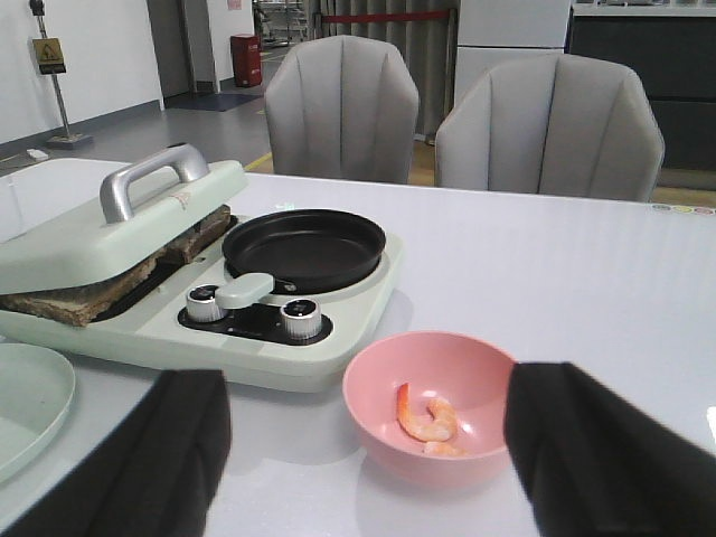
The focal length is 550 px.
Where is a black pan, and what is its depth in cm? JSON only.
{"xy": [317, 251], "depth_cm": 57.9}
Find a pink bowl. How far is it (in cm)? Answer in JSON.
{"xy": [459, 368], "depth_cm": 42.7}
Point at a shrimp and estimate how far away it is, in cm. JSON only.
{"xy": [441, 430], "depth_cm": 40.1}
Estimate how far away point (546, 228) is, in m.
0.77
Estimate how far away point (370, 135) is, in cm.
182.2
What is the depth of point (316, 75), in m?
1.79
